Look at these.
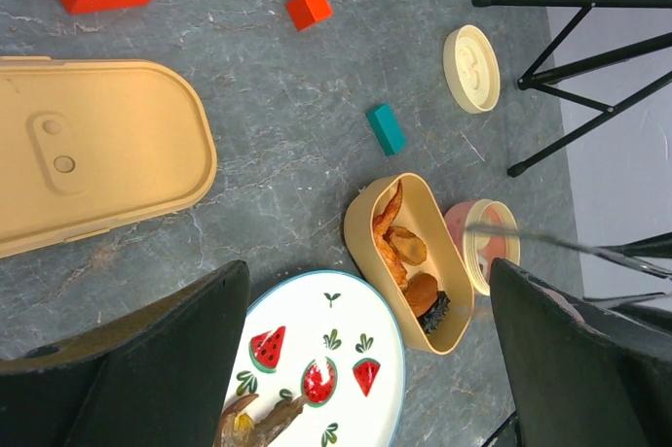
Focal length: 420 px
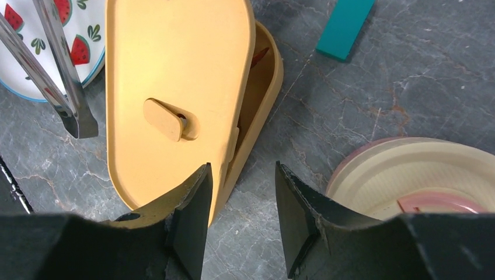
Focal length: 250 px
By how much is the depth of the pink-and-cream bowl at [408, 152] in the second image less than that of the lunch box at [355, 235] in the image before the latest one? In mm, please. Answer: 236
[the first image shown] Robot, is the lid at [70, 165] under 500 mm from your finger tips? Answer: Yes
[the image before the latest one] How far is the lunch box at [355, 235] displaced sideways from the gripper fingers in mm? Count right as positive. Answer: -13
